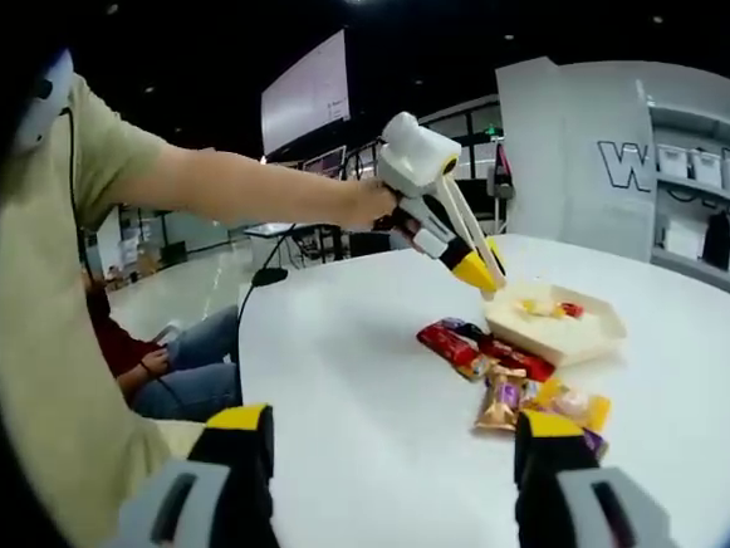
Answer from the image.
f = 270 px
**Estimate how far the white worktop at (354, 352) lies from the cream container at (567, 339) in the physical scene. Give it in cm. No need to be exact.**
27 centimeters.

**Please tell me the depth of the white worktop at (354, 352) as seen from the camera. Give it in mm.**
308 millimeters.

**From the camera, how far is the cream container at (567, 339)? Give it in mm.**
251 millimeters.

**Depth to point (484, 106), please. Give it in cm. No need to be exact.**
286 centimeters.

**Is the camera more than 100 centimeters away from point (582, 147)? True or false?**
True.

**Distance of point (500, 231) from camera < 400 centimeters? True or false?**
True.

